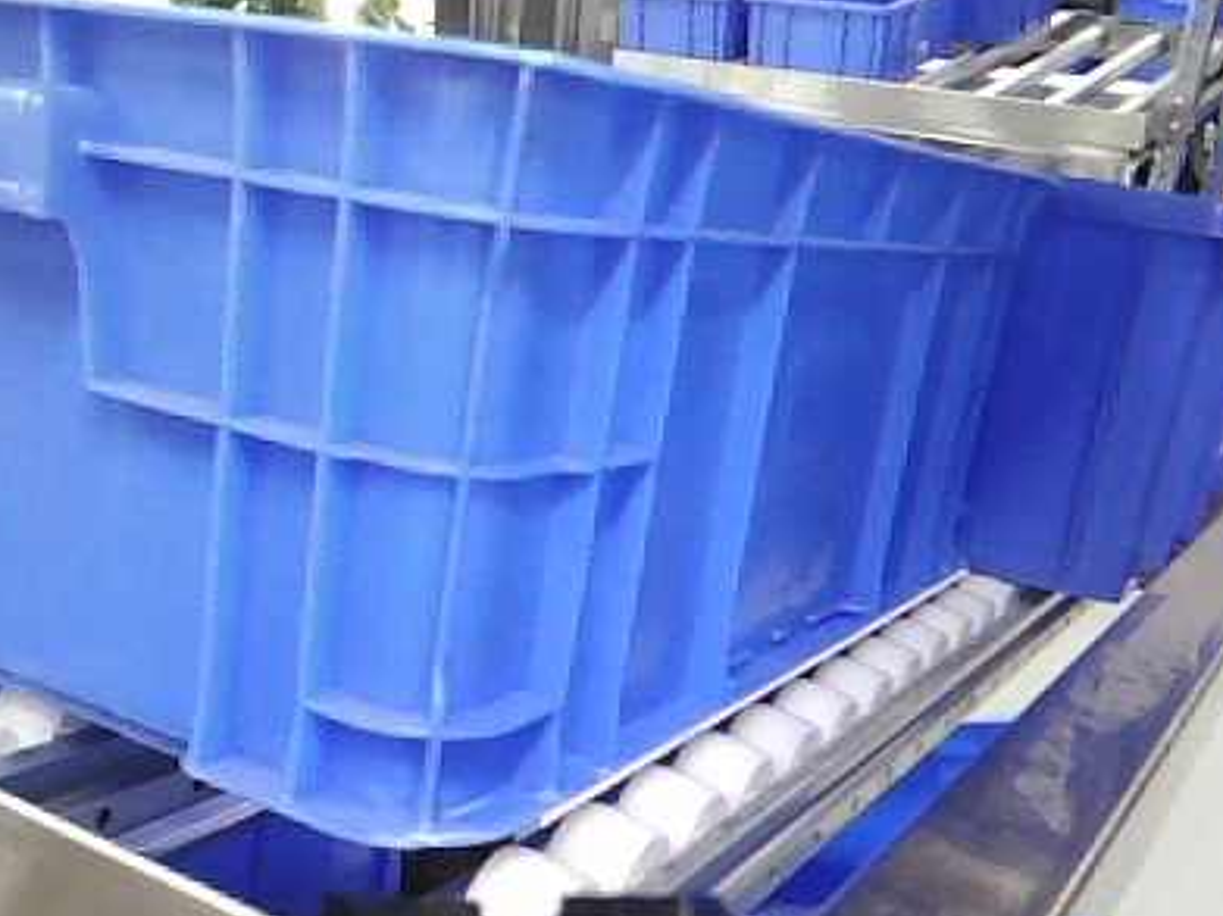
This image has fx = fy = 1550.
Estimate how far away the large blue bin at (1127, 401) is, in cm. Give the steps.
Actual size ≈ 16.8 cm
Opposite edges: (1068, 590), (1191, 199)
Size in pixels = √((1191 - 1068)² + (590 - 199)²) = 410 px
Distance = focal length × actual size / size in pixels = 1550 × 16.8 / 410 = 63.5 cm
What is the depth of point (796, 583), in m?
0.504
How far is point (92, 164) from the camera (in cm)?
33.0
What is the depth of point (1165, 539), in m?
0.697
